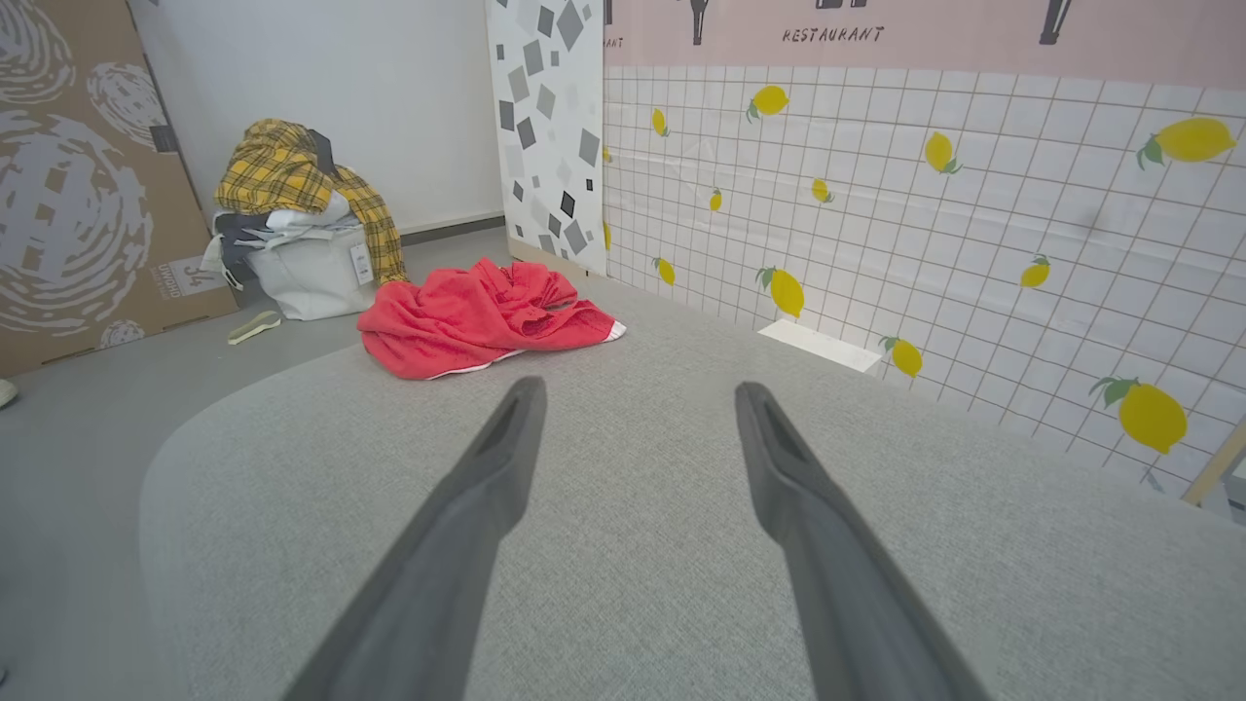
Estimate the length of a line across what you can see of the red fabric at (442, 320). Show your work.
Actual size ≈ 22.7 cm
Endpoints: (363, 337), (576, 294)
Apparent size = √((576 − 363)² + (337 − 294)²) = 217 px
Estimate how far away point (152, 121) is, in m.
1.17
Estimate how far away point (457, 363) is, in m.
0.43
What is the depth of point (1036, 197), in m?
0.67
